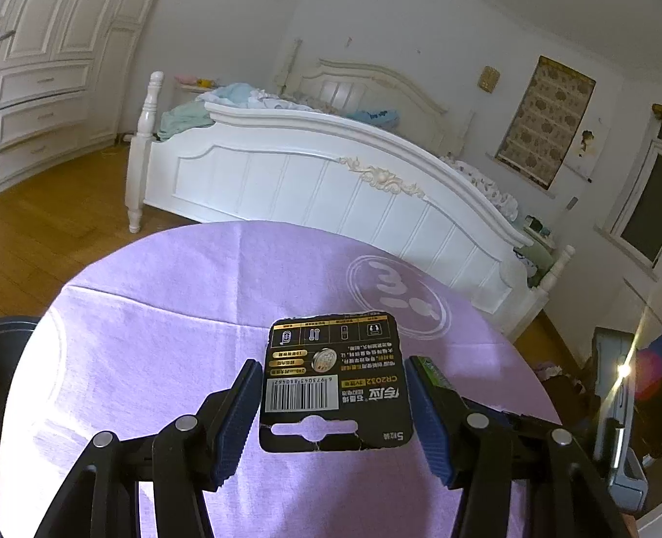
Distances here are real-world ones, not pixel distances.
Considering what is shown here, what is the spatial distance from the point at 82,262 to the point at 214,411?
47.58 inches

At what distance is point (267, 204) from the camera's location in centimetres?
107.4

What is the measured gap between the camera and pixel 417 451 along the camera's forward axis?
19.6cm

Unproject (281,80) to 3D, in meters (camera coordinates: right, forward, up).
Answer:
(-0.482, 2.514, 1.873)

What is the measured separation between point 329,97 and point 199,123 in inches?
80.91

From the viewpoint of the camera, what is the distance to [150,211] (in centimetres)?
129.1

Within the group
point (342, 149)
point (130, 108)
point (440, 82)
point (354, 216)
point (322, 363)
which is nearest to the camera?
point (322, 363)

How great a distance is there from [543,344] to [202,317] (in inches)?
93.16

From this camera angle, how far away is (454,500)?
0.164 meters

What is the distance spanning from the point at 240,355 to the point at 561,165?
2.977 meters

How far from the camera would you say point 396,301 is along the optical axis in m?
0.365

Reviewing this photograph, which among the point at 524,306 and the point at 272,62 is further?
the point at 272,62

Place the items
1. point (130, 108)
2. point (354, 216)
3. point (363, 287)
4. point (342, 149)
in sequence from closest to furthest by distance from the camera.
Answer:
point (363, 287)
point (342, 149)
point (354, 216)
point (130, 108)

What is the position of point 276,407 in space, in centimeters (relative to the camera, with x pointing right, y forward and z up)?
(-2.2, 10.8, -5.4)

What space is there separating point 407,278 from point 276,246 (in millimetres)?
188

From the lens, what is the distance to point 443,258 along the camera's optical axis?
1127mm

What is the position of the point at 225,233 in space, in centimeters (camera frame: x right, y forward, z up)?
(-12.3, 33.3, 4.2)

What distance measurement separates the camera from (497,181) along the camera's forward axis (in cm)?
255.0

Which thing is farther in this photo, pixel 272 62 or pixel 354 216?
pixel 272 62

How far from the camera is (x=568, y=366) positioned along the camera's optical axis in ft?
5.327

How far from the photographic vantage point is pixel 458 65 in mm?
2275

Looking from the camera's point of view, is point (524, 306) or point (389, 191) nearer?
point (389, 191)

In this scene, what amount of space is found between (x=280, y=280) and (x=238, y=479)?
20.5 cm
